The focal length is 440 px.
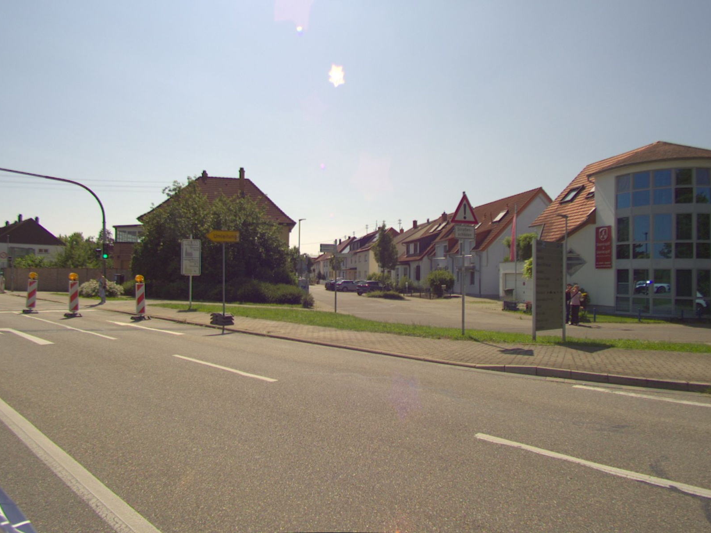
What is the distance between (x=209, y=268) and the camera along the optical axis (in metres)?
29.6

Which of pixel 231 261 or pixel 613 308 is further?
pixel 231 261

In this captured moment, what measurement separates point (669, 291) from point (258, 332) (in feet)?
73.5

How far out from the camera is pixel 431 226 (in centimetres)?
6316

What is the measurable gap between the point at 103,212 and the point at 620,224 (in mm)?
28644

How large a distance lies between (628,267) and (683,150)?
713cm

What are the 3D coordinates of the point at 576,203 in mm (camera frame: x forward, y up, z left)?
(30234, 4098, -14667)

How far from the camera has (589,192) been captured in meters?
29.5

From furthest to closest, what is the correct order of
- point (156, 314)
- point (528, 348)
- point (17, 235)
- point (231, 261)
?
point (17, 235), point (231, 261), point (156, 314), point (528, 348)

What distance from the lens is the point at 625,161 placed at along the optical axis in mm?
26376

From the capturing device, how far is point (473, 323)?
826 inches

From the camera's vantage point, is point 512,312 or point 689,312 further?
point 512,312

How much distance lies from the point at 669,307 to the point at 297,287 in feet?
72.7

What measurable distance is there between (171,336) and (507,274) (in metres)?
30.1

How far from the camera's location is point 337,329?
1289 centimetres

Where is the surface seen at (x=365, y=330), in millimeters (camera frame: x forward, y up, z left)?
(12658, -1767, -256)

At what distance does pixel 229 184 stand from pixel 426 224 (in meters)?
29.6

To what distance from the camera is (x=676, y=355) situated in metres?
8.58

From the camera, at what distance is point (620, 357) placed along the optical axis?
8.58m

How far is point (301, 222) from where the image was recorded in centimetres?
3629

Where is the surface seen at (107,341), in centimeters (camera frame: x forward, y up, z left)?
(1012, -171, 580)

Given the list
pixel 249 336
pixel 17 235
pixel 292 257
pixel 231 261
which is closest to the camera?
pixel 249 336

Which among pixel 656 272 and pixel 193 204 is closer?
pixel 656 272
